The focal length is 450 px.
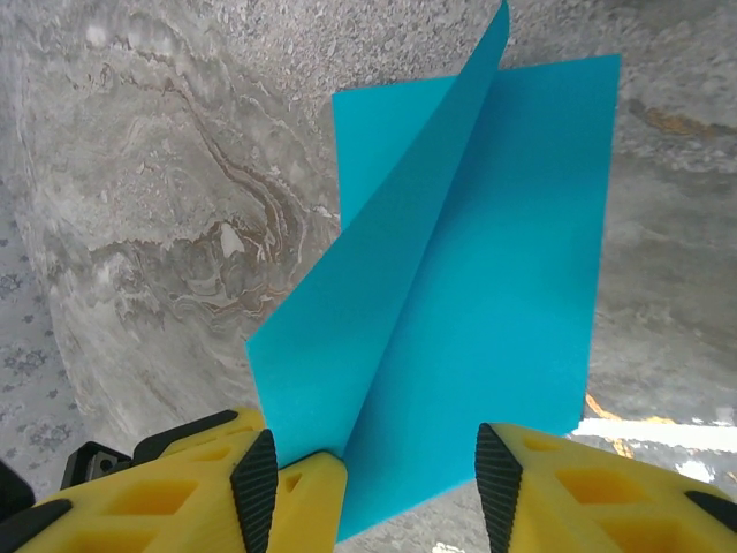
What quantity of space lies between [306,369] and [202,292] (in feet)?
0.539

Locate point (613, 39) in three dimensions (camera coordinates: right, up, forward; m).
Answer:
(0.055, 0.054, 0.100)

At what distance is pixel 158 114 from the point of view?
10.02 inches

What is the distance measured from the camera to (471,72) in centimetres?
10.8

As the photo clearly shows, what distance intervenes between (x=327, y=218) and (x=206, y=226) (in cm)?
10.0

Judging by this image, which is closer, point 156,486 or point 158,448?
point 156,486

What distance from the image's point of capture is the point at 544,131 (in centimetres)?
11.3

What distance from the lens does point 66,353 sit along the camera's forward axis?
0.581m

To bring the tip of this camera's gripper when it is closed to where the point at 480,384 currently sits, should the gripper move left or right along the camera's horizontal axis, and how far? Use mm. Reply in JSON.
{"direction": "right", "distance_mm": 34}

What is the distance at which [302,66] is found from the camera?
0.169m

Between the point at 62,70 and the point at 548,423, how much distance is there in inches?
16.19

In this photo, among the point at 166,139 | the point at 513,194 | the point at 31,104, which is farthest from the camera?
the point at 31,104

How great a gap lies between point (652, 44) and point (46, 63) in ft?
1.442

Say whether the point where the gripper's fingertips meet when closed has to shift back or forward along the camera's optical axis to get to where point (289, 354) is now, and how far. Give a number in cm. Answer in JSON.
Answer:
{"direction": "forward", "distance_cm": 3.3}

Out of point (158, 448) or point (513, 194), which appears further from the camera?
point (158, 448)

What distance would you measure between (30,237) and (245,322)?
492mm

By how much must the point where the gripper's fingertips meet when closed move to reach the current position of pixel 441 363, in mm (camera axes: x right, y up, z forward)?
(22, 8, 51)

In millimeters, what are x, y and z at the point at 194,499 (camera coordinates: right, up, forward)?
(-26, -32, 65)

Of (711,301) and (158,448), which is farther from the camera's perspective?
(158,448)

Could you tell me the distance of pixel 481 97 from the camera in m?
0.111

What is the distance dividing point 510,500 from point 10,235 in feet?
2.689

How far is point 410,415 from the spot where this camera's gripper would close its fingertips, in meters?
0.060

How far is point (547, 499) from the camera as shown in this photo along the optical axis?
0.061 meters

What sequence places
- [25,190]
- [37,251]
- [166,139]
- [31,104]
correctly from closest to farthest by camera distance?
1. [166,139]
2. [31,104]
3. [25,190]
4. [37,251]

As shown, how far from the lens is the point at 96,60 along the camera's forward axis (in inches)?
11.66

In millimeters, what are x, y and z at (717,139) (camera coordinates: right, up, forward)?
(72, 28, 92)

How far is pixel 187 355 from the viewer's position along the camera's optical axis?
1.014 feet
